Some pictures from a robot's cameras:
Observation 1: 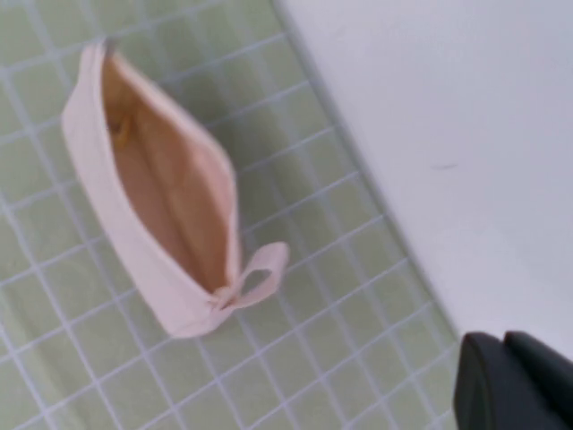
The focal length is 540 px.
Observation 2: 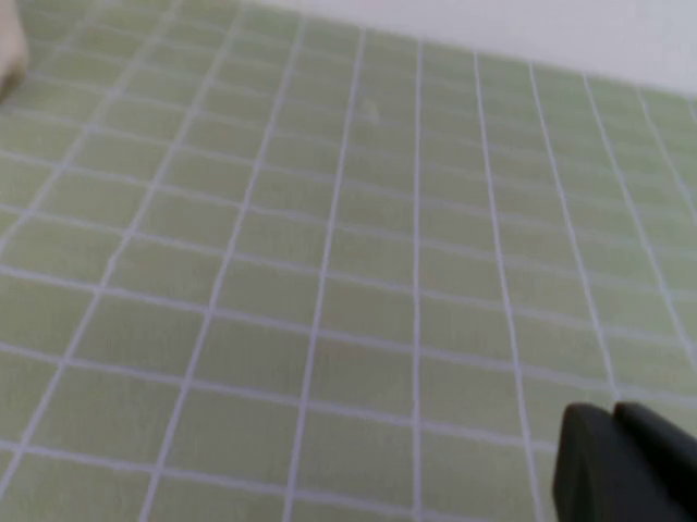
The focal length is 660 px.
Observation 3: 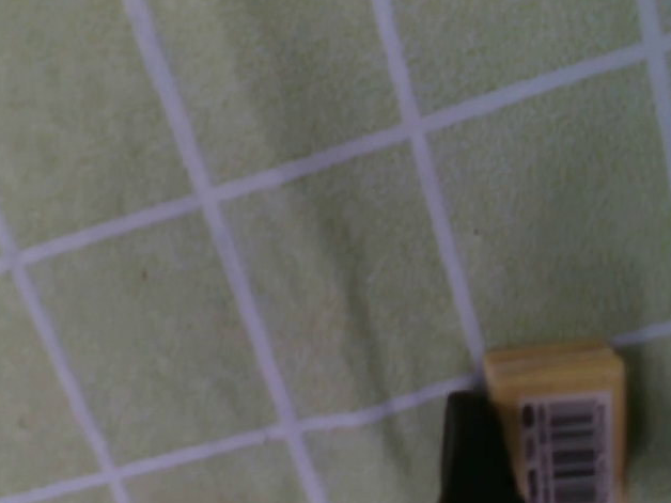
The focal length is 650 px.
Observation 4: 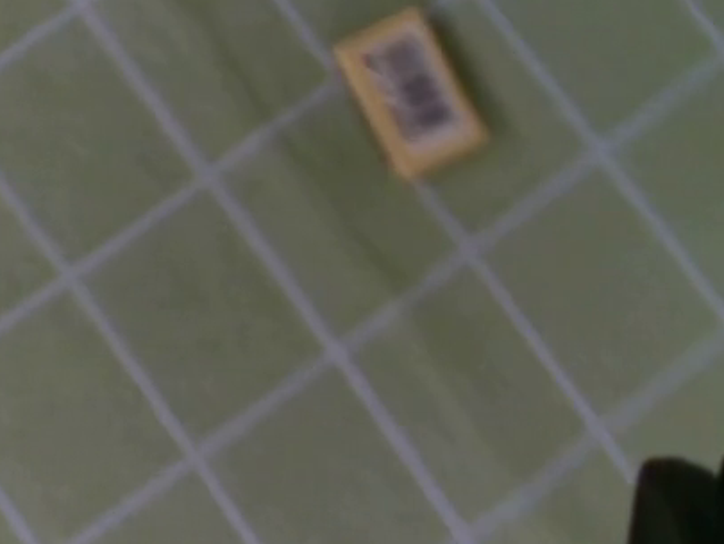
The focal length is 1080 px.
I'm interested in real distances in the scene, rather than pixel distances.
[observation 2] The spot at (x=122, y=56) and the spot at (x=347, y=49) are 17.5cm apart.
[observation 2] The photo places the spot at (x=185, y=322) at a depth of 30.0cm.
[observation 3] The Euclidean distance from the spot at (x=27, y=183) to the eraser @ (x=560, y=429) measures 10.9cm.
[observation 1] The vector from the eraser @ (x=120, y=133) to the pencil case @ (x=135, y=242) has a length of 11.7cm.
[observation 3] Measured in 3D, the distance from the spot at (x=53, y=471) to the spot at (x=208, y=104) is 8.7cm.
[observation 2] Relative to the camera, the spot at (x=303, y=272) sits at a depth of 34.0cm.
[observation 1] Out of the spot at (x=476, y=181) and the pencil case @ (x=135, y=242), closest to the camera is the pencil case @ (x=135, y=242).
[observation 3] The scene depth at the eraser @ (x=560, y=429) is 11.5cm.
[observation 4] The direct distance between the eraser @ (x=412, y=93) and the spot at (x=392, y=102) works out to 0.5cm.
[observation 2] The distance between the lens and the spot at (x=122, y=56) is 44.7cm.
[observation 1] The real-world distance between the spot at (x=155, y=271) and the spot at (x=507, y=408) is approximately 29.5cm.
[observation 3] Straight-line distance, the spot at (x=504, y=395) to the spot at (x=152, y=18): 9.1cm.
